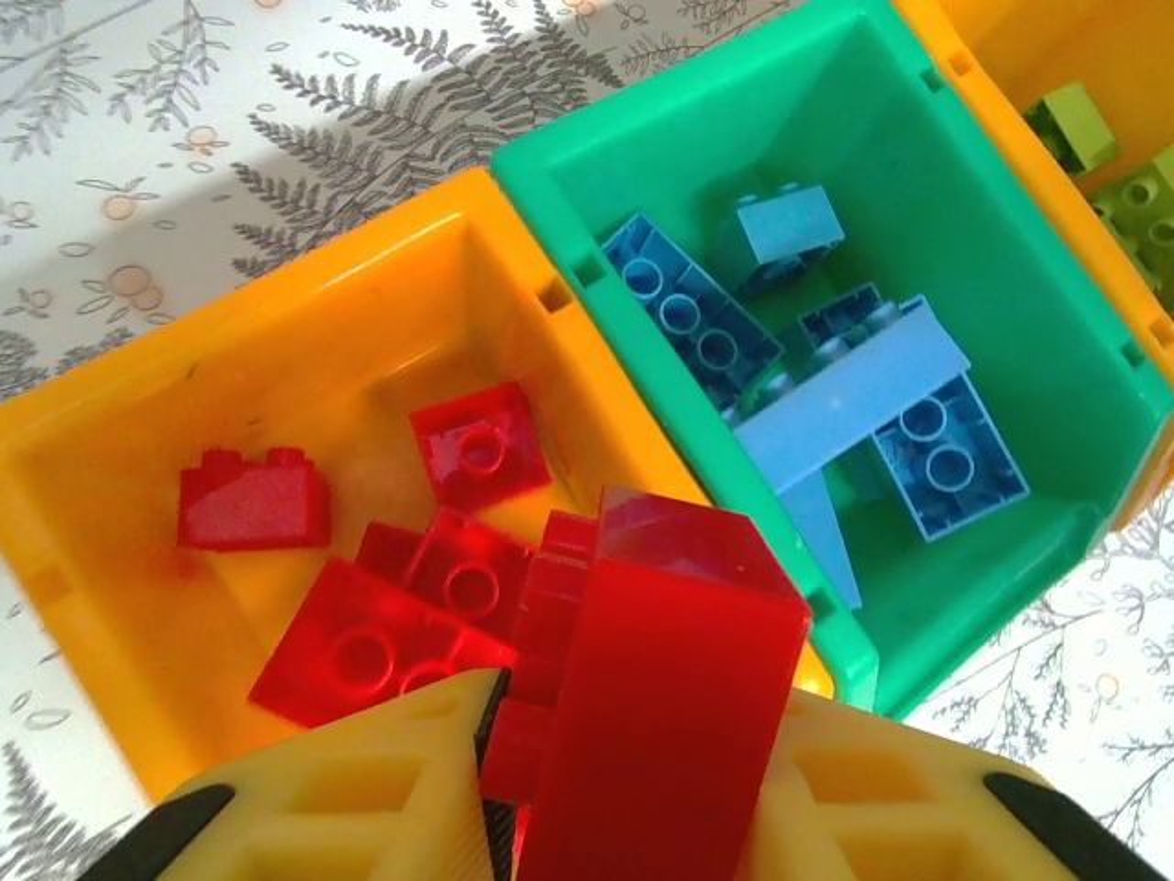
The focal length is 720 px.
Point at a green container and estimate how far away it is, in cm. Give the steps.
Position in the image: (830, 96)
Edge pixels: (688, 63), (1038, 593)
Span in the image = √((1038 − 688)² + (593 − 63)²) = 635 px
Physical span ≈ 17.9 cm
Distance = focal length × physical span ÷ span in the image = 720 × 17.9 ÷ 635 = 20.3 cm
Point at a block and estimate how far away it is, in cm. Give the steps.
Position in the image: (239, 505)
Edge pixels: (254, 463), (254, 549)
Span in the image = 549 − 463 = 86 px
Physical span ≈ 2.2 cm
Distance = focal length × physical span ÷ span in the image = 720 × 2.2 ÷ 86 = 18.4 cm
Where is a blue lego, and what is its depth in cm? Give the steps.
Position in the image: (956, 472)
Edge pixels: (898, 484), (997, 433)
Span in the image = √((997 − 898)² + (484 − 433)²) = 111 px
Physical span ≈ 3.0 cm
Distance = focal length × physical span ÷ span in the image = 720 × 3.0 ÷ 111 = 19.5 cm
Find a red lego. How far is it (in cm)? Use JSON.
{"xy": [364, 643], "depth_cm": 14.6}
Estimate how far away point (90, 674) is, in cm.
12.9
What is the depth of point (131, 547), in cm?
15.7
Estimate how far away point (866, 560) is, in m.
0.228
